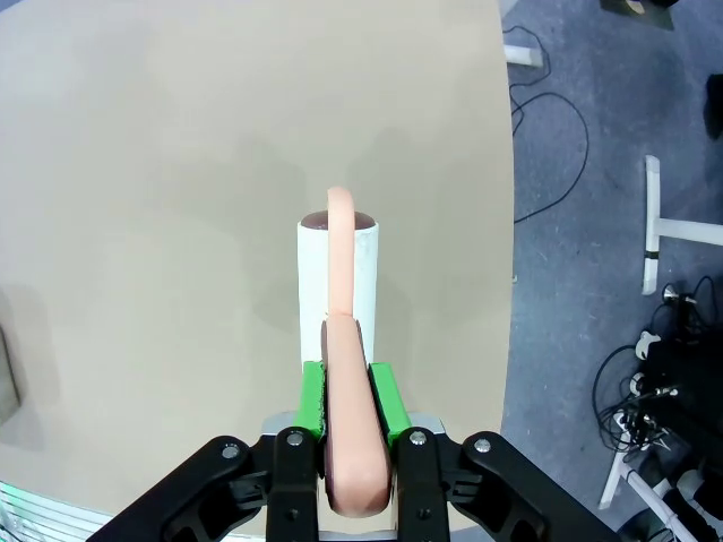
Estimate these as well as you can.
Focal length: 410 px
the point at (119, 356) or the point at (617, 70) nearer camera: the point at (119, 356)
depth of the point at (550, 292): 118.7 centimeters
the point at (521, 310) camera distance: 119.2 centimeters
